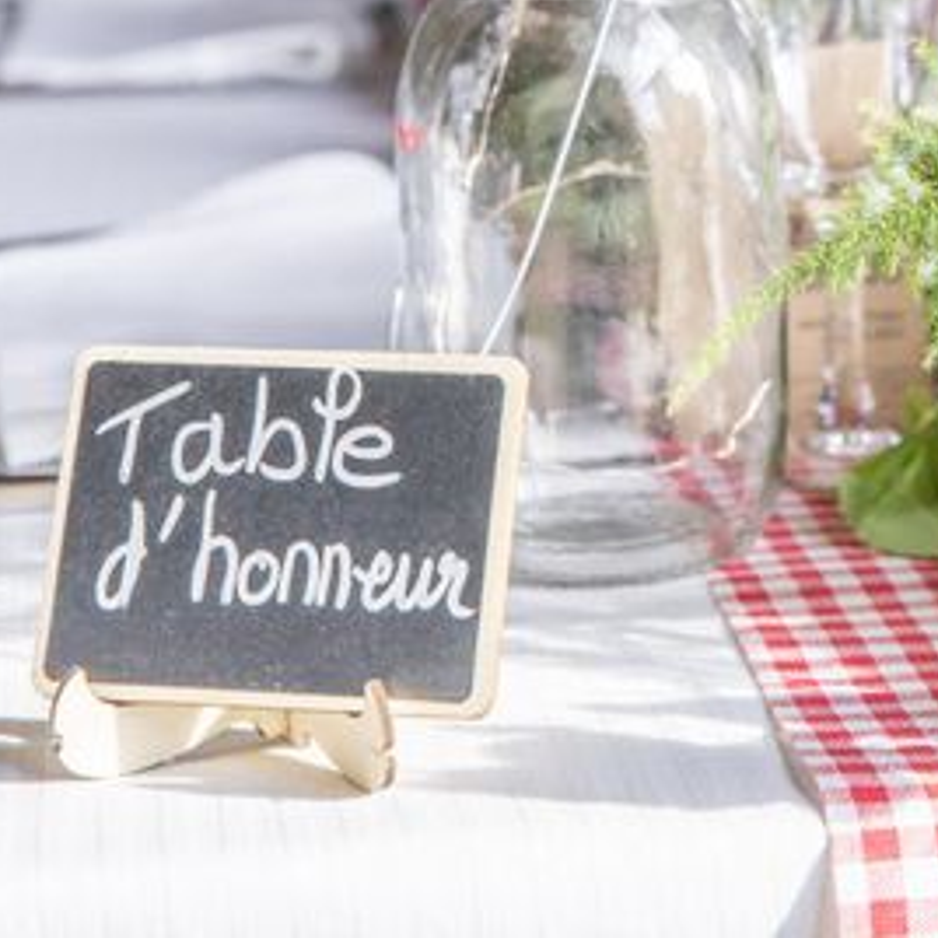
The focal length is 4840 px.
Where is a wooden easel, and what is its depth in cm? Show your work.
Pixel: (194, 726)
Opposite edges: (50, 726), (393, 740)
Size in the image = √((393 - 50)² + (740 - 726)²) = 343 px
Physical size ≈ 7.0 cm
Depth = focal length · physical size / size in the image = 4840 · 7.0 / 343 = 98.8 cm
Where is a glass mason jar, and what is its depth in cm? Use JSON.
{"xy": [600, 194], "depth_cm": 110.0}
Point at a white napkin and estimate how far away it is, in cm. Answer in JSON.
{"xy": [194, 285], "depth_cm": 131.7}
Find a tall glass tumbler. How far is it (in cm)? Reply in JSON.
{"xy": [838, 106], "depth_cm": 118.8}
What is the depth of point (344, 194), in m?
1.384
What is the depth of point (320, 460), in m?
1.001
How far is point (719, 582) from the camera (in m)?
1.092
